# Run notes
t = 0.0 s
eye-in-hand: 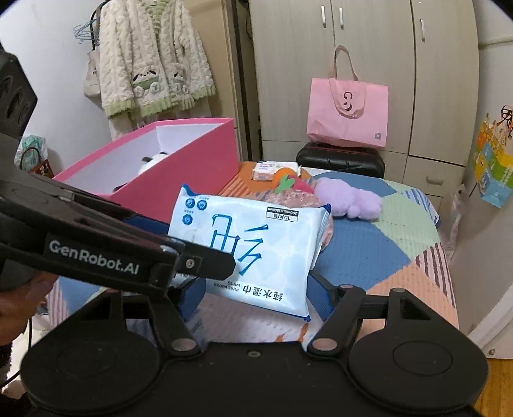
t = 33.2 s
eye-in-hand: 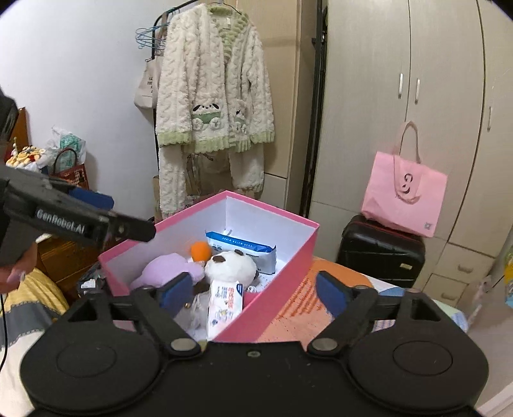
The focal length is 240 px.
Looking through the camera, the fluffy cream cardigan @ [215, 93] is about 82.6 cm away.
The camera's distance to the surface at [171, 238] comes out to 39.1 cm.
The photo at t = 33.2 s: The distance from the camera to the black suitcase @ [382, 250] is 80.6 cm.
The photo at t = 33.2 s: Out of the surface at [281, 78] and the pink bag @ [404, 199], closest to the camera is the pink bag @ [404, 199].
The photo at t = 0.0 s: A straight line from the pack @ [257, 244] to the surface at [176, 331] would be 9.0 cm long.
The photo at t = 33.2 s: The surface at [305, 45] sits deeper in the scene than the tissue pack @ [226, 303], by 65.5 cm.
